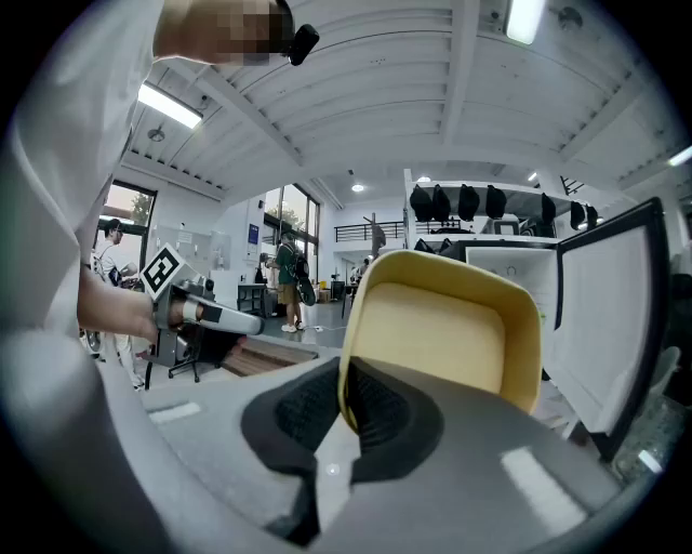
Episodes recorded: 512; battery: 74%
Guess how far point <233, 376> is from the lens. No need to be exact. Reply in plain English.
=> Estimated at 152 cm.
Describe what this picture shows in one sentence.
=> A gripper holds a yellow, open container in a bright indoor workspace, with an open white cabinet or fridge to the right and people in the background.
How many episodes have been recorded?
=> 512 episodes
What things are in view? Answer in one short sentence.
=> There is a yellow container, a black gripper, an open door, some dark caps, windows, ceiling lights and a few people.
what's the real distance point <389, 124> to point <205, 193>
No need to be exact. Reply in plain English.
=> Best guess: 313 cm.
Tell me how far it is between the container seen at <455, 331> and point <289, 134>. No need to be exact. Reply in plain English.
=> I'd say 246 cm.
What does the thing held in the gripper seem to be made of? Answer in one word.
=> Plastic
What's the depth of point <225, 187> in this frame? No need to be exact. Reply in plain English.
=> About 245 cm from the camera.
